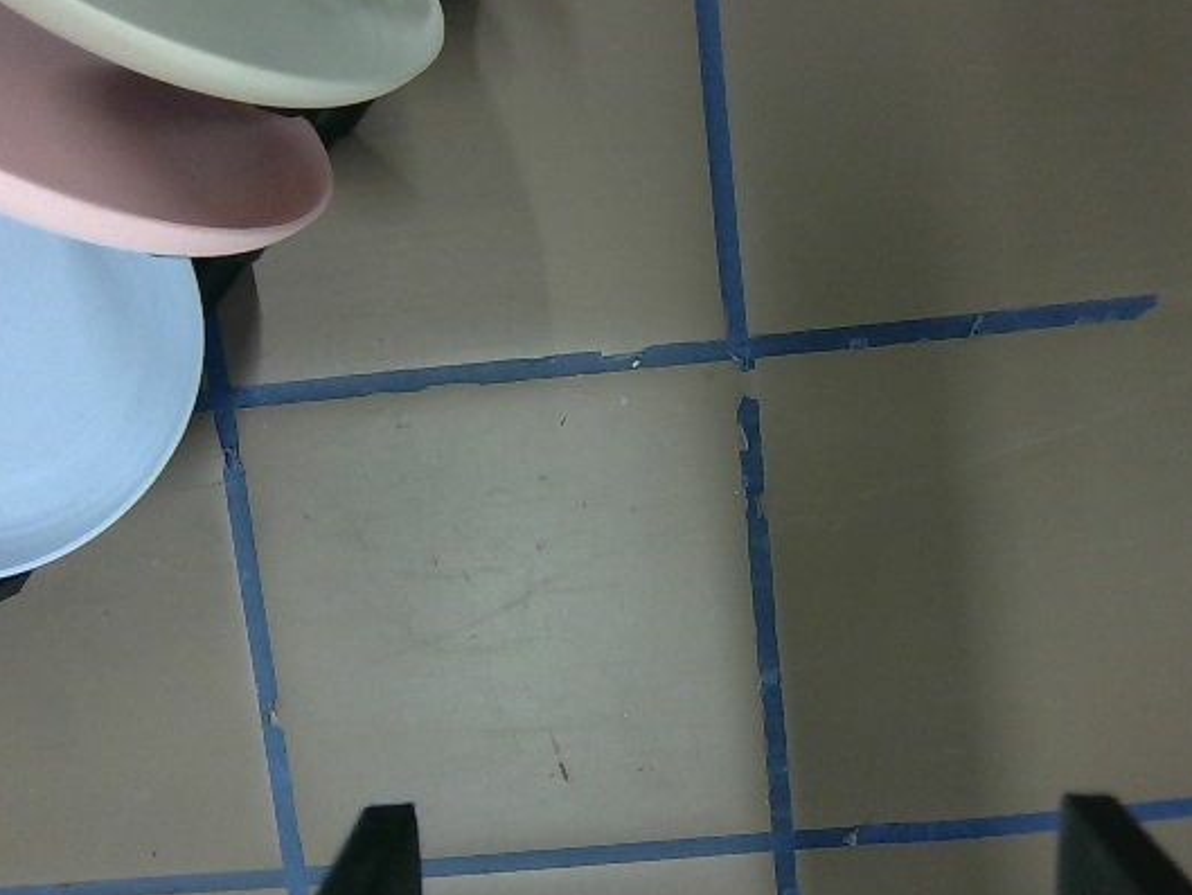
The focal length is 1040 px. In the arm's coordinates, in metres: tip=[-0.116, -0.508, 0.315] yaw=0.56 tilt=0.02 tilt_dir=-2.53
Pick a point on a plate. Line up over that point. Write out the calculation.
Plate: at (59, 343)
Where the gripper would land: (696, 493)
Gap right in the picture ≈ -0.285 m
Gap up in the picture ≈ 0.075 m
Picture right, in the arm's axes = (cos(yaw), sin(yaw)) = (cos(0.56), sin(0.56)) = (0.847, 0.531)
Picture up, in the arm's axes = (-sin(yaw), cos(yaw)) = (-0.531, 0.847)
Move = gap right × picture right + gap up × picture up = -0.285 × (0.847, 0.531) + 0.075 × (-0.531, 0.847) = (-0.281, -0.088) m
New position = tip + move = (-0.116, -0.508) + (-0.281, -0.088) = (-0.397, -0.596) m
Length of the move = √((-0.281)² + (-0.088)²) = 0.294 m
Lined up before moving (within 0.02 m)? 0.294 ≥ 0.02, so no
